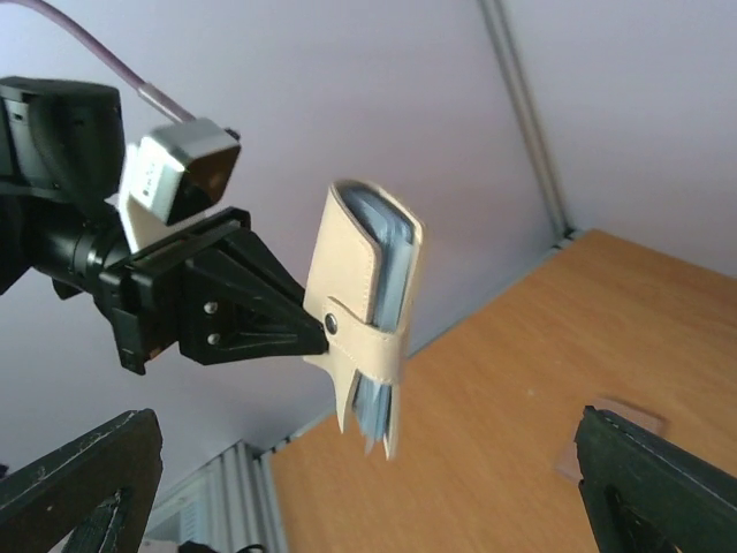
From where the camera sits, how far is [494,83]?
72.0 cm

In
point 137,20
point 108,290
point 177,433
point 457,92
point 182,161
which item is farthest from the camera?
point 177,433

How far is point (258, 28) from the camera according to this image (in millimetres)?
581

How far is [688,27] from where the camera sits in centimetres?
45.9

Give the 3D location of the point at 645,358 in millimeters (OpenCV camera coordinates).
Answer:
(357, 109, 571)

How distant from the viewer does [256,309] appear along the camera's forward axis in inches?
9.02

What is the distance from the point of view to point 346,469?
0.663 m

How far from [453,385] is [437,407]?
0.140ft

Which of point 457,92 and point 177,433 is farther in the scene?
point 177,433

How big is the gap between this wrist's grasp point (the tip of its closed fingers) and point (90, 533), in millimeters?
53

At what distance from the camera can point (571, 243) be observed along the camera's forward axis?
0.808 metres

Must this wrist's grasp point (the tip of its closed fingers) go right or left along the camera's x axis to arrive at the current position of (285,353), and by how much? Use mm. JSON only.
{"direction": "left", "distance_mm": 43}

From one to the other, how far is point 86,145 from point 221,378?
56.2 centimetres

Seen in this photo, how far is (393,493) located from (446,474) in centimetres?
7.6

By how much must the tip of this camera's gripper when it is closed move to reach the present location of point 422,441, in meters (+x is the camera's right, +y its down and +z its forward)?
(0.079, 0.204, 0.542)

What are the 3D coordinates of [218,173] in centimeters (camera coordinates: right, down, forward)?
(-7.3, -5.0, 22.5)

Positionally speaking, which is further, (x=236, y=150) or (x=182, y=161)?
(x=236, y=150)

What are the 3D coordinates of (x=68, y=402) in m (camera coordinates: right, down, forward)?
(-0.445, 0.194, 0.672)

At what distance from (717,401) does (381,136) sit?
541mm

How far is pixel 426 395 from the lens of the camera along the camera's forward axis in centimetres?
69.8

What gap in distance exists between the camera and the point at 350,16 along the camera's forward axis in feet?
2.016

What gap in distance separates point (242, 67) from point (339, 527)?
2.031 feet

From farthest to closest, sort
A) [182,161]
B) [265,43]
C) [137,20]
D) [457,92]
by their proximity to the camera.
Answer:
[457,92]
[265,43]
[137,20]
[182,161]

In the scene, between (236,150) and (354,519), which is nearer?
(236,150)

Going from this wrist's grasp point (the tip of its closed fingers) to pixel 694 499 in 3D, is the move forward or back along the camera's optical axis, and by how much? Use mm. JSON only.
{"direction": "back", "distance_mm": 34}

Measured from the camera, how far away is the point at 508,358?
0.678m

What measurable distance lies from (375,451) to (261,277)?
0.497 m
